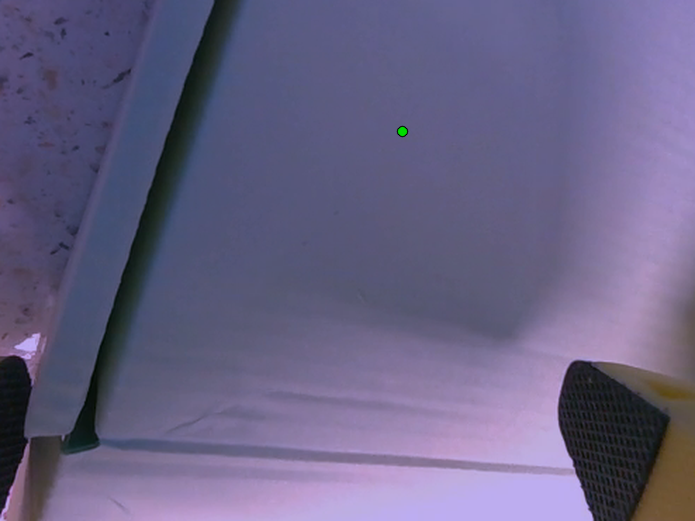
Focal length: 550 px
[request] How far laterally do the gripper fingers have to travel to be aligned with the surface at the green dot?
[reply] 2.4 centimetres to the right
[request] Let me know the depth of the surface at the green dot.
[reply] 12.5 centimetres
